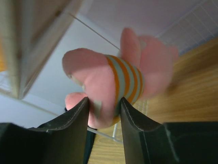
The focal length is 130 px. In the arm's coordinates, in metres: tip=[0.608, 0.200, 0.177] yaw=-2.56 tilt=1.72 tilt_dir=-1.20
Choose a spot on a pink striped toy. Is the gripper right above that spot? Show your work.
Pink striped toy: at (112, 82)
Spot straight below the gripper: (104, 100)
Gap right in the image ≈ 0.030 m
Gap up in the image ≈ -0.009 m (as if seen from straight overhead; perspective puts the point's pixel above the landing spot)
Image right, in the arm's axes = (cos(yaw), sin(yaw)) = (cos(-2.56), sin(-2.56)) = (-0.836, -0.549)
Image up, in the arm's axes = (-sin(yaw), cos(yaw)) = (0.549, -0.836)
Move = gap right × image right + gap up × image up = 0.030 × (-0.836, -0.549) + (-0.009) × (0.549, -0.836) = (-0.030, -0.009) m
Goal = tip + move = (0.608, 0.200) + (-0.030, -0.009) = (0.578, 0.191) m
Length of the move = √((-0.030)² + (-0.009)²) = 0.031 m
Lined up (within 0.02 m)? 0.031 ≥ 0.02, so no
